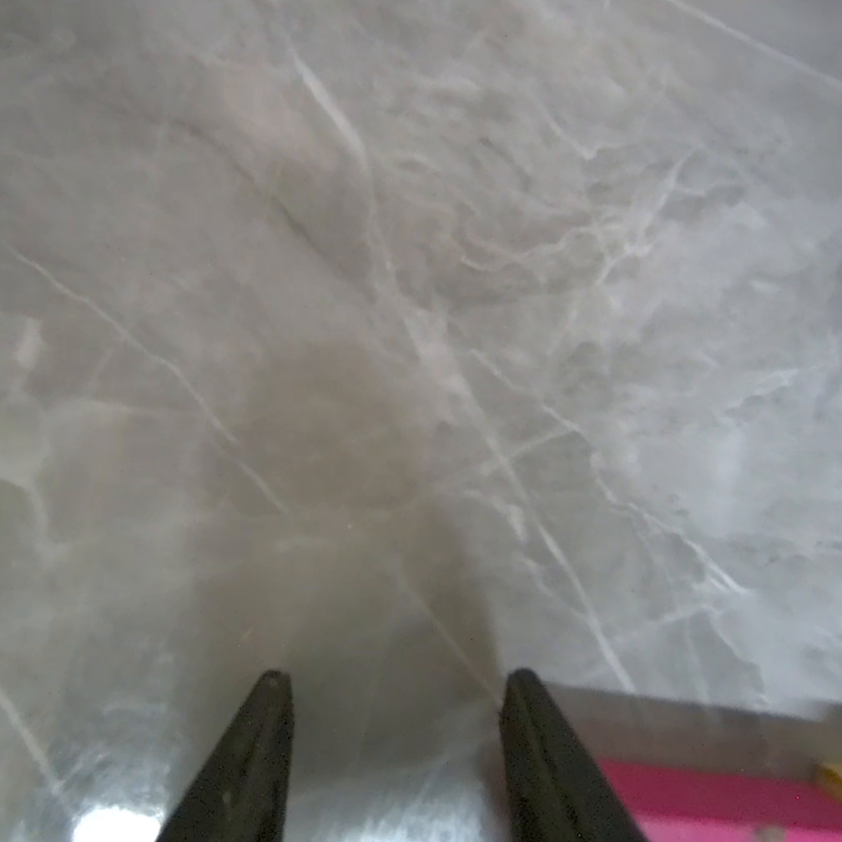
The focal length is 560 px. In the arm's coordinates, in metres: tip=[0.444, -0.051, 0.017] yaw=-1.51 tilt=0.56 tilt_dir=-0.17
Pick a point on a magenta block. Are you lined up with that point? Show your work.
Magenta block: at (726, 832)
Going straight down, the gripper lands at: (393, 694)
Gap right in the image ≈ 0.054 m
Gap up in the image ≈ -0.019 m
Image right, in the arm's axes = (cos(yaw), sin(yaw)) = (cos(-1.51), sin(-1.51)) = (0.061, -0.998)
Image up, in the arm's axes = (-sin(yaw), cos(yaw)) = (0.998, 0.061)
Move = gap right × image right + gap up × image up = 0.054 × (0.061, -0.998) + (-0.019) × (0.998, 0.061) = (-0.016, -0.055) m
Target = tip + move = (0.444, -0.051) + (-0.016, -0.055) = (0.428, -0.106) m
Distance to move = √((-0.016)² + (-0.055)²) = 0.057 m
Lined up (within 0.02 m)? 0.057 ≥ 0.02, so no
